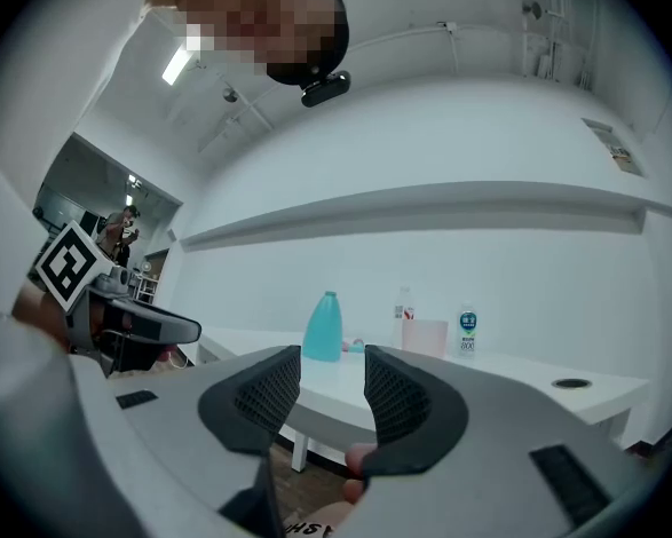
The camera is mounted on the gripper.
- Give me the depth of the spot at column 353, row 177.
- 0.896 m
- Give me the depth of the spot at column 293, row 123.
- 1.575 m
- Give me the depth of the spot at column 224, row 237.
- 1.601 m
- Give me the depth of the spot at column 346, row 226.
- 0.998 m
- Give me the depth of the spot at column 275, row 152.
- 1.447 m
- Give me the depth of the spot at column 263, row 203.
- 1.194 m
